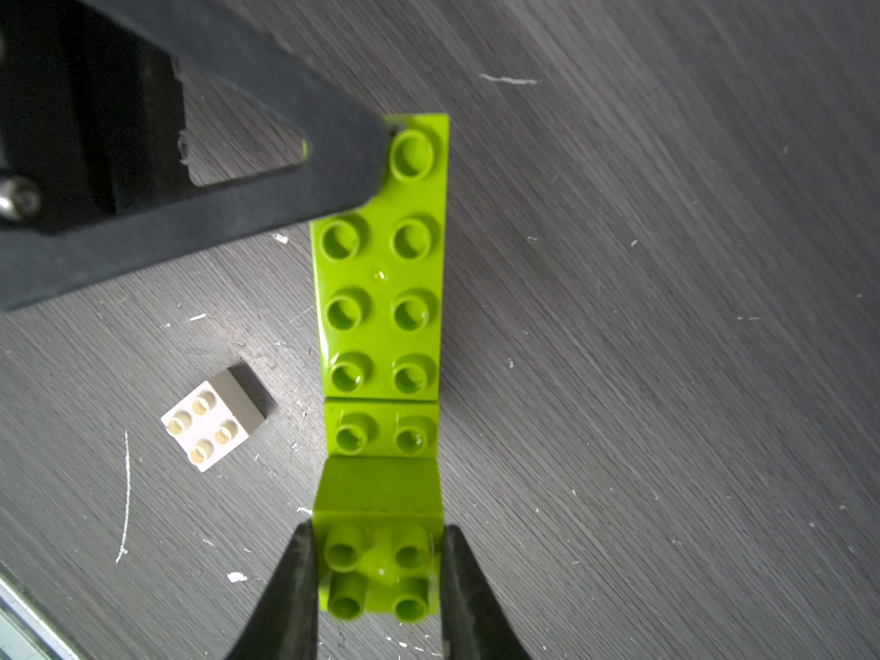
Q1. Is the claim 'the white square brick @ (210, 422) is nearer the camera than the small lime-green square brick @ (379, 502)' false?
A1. yes

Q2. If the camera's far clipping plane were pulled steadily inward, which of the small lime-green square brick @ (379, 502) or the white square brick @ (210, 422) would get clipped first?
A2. the white square brick

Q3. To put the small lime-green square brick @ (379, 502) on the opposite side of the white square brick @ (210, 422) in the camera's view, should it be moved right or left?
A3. left

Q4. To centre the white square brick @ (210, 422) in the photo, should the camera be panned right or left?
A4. left

